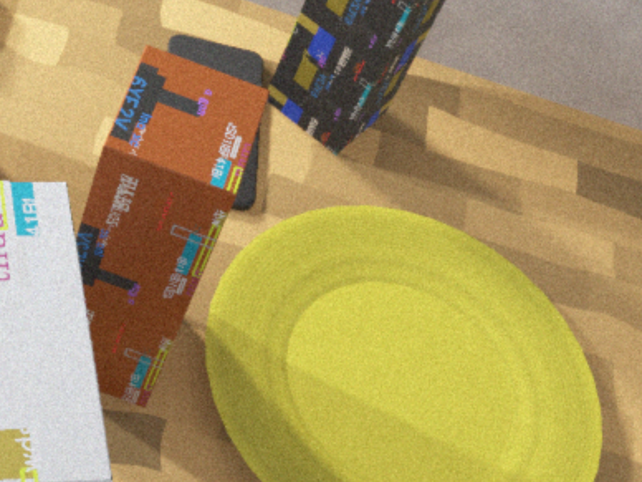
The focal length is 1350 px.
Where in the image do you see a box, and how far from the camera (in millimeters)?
(2, 411), 536 millimeters

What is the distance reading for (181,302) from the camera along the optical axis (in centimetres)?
71.7

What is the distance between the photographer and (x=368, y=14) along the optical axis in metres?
0.886

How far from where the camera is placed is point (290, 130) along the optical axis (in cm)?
97.7

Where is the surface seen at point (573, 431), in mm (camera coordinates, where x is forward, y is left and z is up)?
(879, -161, -122)

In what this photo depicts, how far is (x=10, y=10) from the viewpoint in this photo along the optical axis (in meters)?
0.960

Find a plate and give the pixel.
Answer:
[402,388]

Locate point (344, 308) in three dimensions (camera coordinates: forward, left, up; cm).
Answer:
(89.0, -1.6, -4.5)

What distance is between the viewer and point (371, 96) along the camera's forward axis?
3.089 ft

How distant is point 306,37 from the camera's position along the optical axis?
0.928 meters

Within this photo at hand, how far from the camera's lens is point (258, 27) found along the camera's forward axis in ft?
3.381

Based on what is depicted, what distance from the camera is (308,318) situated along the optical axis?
87.6cm
